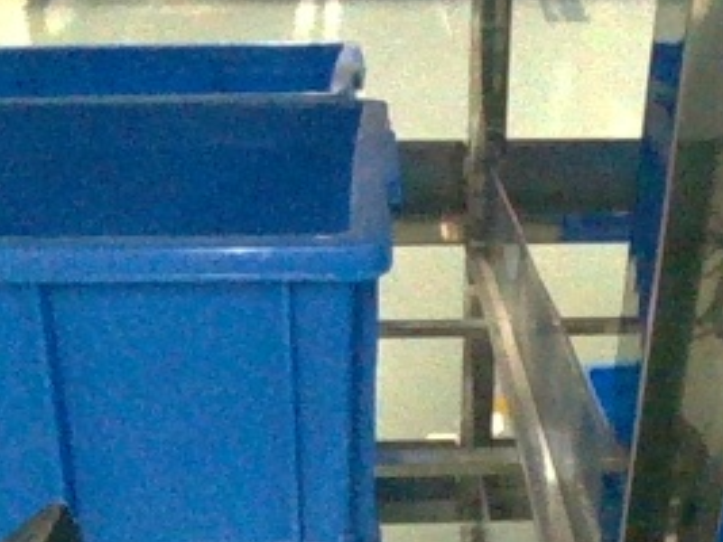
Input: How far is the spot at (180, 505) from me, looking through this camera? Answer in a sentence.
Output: The spot at (180, 505) sits about 483 mm away.
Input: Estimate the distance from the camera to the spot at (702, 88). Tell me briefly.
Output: Maybe 307 mm.
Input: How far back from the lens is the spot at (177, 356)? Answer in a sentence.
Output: I'd say 455 mm.
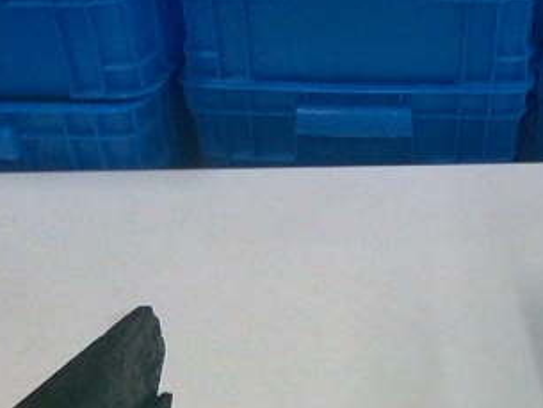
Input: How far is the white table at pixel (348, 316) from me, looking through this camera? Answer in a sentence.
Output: The white table at pixel (348, 316) sits about 462 mm away.
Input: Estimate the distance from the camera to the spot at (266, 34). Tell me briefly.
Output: Maybe 610 mm.
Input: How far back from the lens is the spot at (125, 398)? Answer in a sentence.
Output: I'd say 94 mm.
